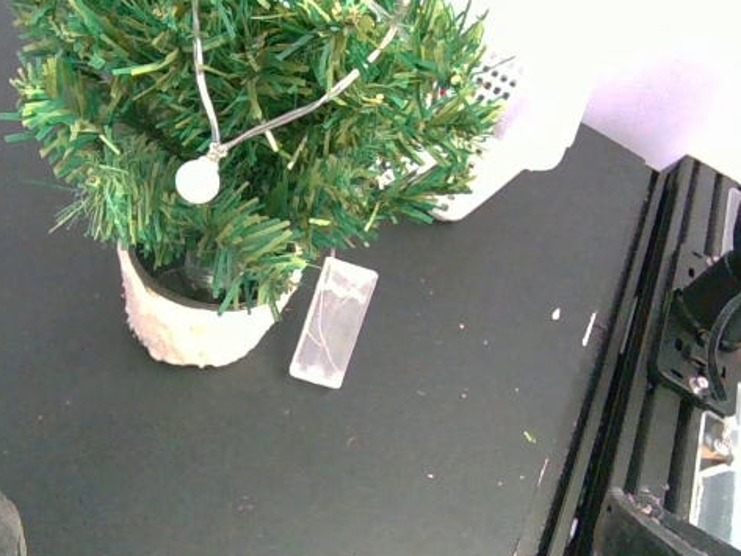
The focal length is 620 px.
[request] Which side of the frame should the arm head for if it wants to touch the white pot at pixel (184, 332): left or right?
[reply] left
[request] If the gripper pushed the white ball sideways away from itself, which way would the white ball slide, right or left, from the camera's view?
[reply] left
